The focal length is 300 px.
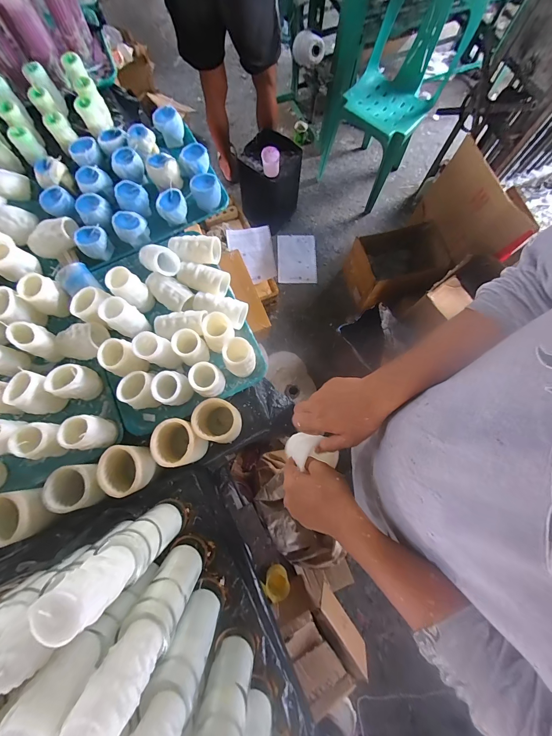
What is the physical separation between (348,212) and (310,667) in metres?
1.838

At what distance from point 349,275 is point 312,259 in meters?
0.238

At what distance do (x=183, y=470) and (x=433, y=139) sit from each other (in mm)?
2223

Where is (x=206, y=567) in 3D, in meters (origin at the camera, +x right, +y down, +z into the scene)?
(-0.133, 0.382, 0.569)

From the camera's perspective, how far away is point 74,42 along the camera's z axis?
0.820 meters

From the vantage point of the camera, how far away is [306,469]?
1.495ft

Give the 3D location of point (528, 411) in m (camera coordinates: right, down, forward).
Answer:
(0.192, 0.033, 0.226)

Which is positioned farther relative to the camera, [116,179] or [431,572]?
[116,179]

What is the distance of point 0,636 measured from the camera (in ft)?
1.043

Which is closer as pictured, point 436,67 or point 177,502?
point 177,502

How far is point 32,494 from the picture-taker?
1.850 ft

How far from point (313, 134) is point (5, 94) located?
1.412 m

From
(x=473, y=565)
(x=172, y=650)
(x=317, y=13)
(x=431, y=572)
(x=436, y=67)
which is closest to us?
(x=473, y=565)

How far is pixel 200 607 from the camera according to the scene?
493 mm

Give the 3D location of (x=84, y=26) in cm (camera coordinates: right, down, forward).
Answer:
(-55.5, -98.7, 85.8)

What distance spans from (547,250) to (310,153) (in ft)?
5.700

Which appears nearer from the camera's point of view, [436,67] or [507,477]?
[507,477]

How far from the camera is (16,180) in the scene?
754mm

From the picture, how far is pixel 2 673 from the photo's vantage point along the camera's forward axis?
0.939 ft

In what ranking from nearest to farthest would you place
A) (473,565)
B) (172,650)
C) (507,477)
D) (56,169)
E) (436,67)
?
(507,477)
(473,565)
(172,650)
(56,169)
(436,67)

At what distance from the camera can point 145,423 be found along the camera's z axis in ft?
2.197

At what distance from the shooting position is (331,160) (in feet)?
5.462

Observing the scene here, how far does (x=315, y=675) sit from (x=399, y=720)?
26.68 inches
